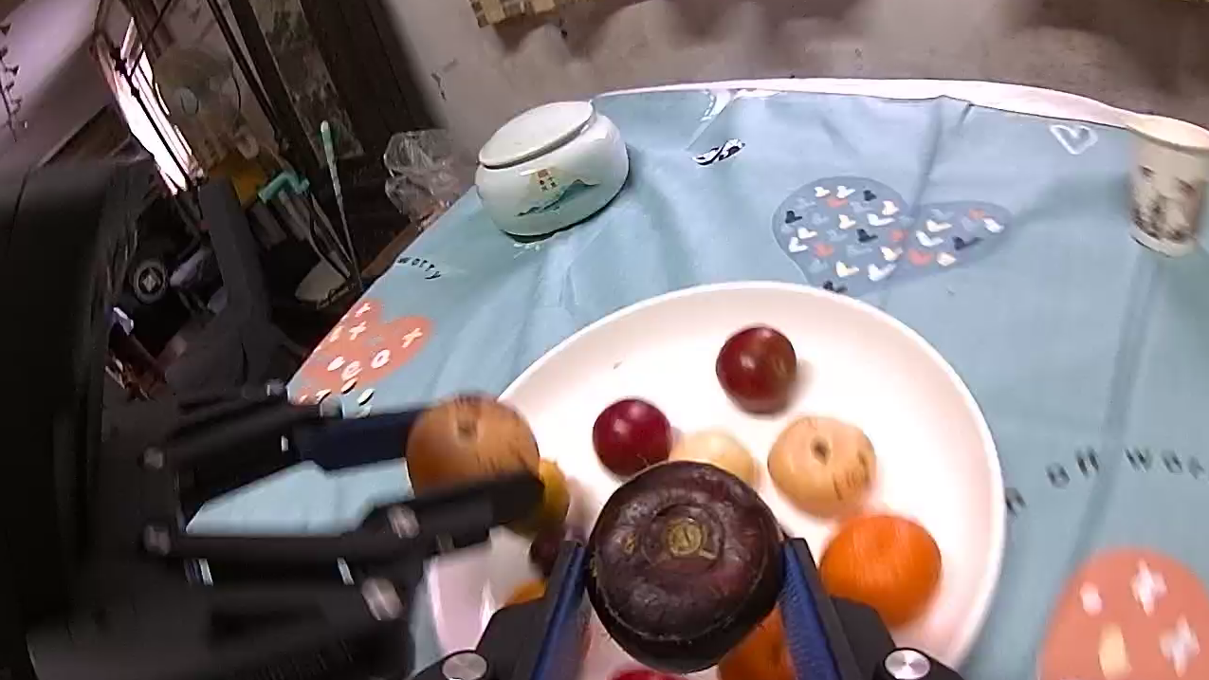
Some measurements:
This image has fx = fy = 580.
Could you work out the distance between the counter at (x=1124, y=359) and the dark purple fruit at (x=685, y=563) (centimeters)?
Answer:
about 27.9 cm
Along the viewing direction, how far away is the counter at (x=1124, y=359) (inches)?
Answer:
about 9.8 in
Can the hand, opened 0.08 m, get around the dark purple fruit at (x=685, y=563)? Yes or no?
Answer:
yes
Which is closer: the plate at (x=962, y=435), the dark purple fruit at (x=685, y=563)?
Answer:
the dark purple fruit
